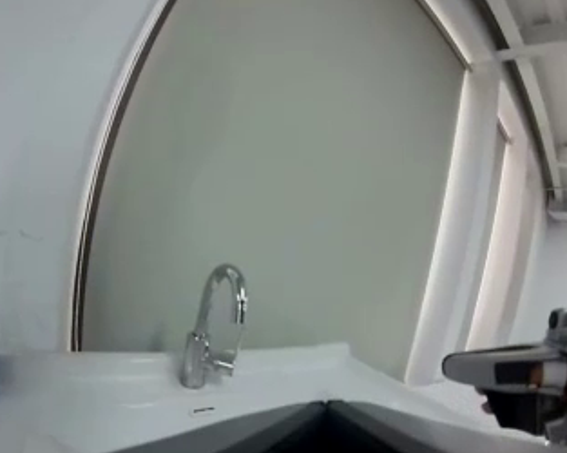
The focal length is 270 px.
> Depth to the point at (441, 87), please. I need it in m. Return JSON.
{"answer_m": 1.281}
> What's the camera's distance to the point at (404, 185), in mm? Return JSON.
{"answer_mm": 1128}
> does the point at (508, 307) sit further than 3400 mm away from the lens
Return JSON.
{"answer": false}
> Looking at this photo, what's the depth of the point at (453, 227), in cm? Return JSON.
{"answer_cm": 131.8}
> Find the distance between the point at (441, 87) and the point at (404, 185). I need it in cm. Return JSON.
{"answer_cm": 67.3}
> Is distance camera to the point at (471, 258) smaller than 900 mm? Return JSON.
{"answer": false}
